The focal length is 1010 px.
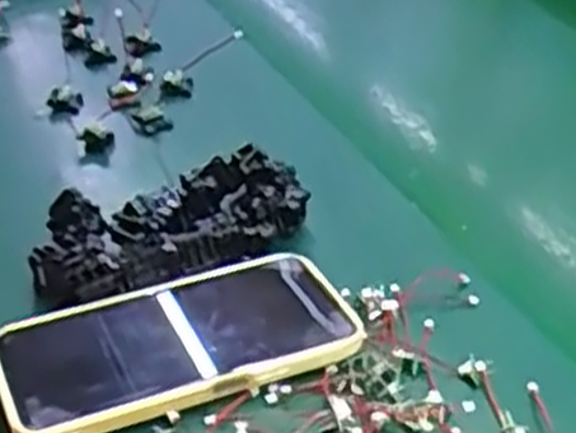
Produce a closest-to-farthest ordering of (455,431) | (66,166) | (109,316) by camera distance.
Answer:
(455,431), (109,316), (66,166)

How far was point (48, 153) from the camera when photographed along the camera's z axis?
0.650 meters

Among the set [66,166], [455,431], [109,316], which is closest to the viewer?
[455,431]

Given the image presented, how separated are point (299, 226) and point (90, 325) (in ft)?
0.468

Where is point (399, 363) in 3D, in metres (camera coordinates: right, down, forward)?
(0.052, 0.069, 0.474)

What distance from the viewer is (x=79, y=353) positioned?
45.9cm

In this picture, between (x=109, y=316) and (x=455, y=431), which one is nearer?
(x=455, y=431)

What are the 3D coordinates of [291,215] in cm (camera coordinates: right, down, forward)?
(0.2, 0.0, 55.7)

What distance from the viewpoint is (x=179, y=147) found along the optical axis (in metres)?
0.725

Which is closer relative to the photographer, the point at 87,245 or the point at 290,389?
the point at 290,389

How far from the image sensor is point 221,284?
0.507 meters

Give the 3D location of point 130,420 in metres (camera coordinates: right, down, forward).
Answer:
(-0.069, 0.089, 0.435)

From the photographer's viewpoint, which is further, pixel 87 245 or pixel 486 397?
pixel 87 245

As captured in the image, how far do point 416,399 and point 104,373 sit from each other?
0.140 m

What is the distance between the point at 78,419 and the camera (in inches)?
16.83

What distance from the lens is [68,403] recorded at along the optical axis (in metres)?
0.436

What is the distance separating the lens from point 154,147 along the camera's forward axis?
701 mm

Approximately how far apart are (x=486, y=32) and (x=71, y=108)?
71.2 centimetres

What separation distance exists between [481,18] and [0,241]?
857 millimetres

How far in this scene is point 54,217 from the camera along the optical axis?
540 mm

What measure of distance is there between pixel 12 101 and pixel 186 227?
23.1 cm

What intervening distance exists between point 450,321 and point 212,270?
0.122 m

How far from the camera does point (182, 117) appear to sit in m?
0.721
